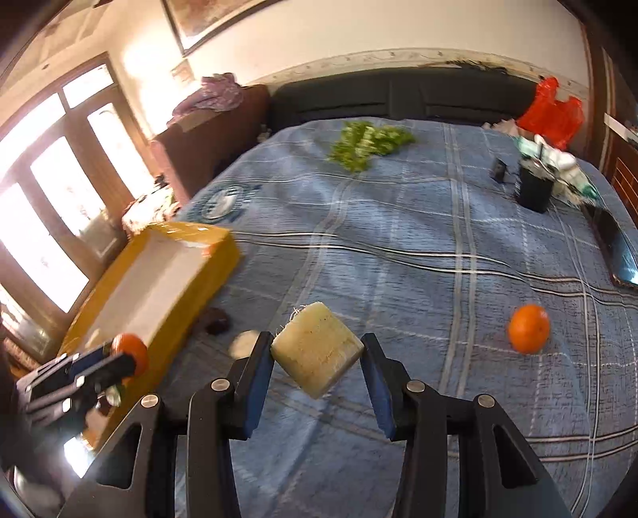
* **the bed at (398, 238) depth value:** 244 mm
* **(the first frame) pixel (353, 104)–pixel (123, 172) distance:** 2875 mm
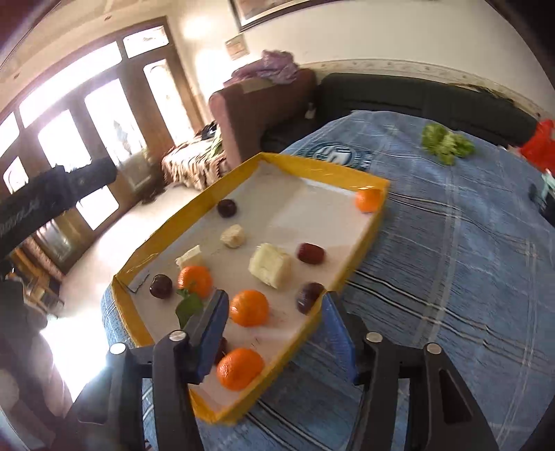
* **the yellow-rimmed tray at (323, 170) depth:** 298 mm
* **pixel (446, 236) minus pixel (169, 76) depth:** -1941 mm
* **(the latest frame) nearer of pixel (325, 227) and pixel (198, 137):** pixel (325, 227)
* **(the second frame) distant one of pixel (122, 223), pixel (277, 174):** pixel (122, 223)
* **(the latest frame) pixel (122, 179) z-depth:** 2294 mm
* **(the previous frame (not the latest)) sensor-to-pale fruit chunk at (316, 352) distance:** 103 mm
